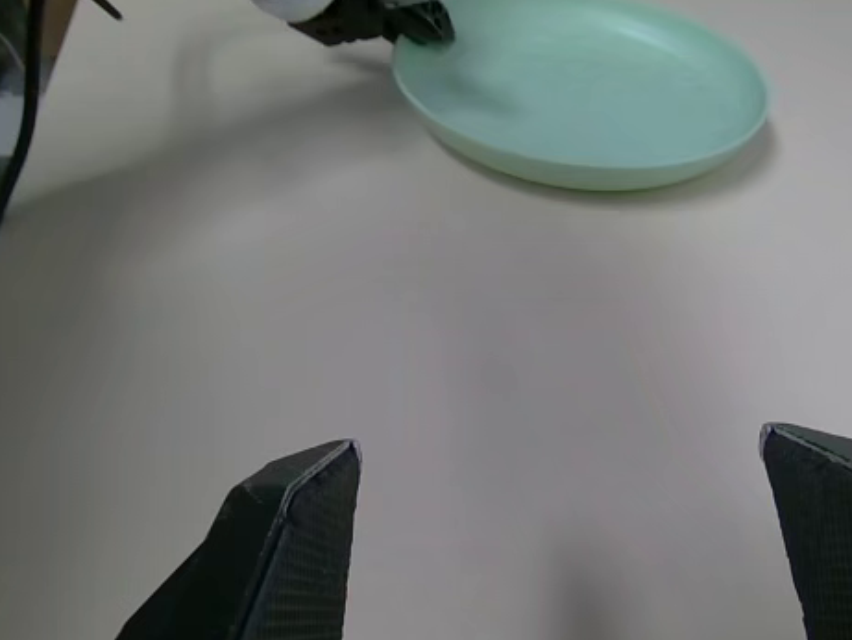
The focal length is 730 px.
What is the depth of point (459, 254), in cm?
30.6
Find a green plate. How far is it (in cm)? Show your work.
Position in the image: (581, 89)
Endpoints: (394, 66), (765, 112)
Size in the image = √((765 − 394)² + (112 − 66)²) = 374 px
True size ≈ 19.0 cm
Distance = focal length × true size / size in the image = 730 × 19.0 / 374 = 37.1 cm
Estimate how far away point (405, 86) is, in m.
0.360
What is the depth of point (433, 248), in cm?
30.8
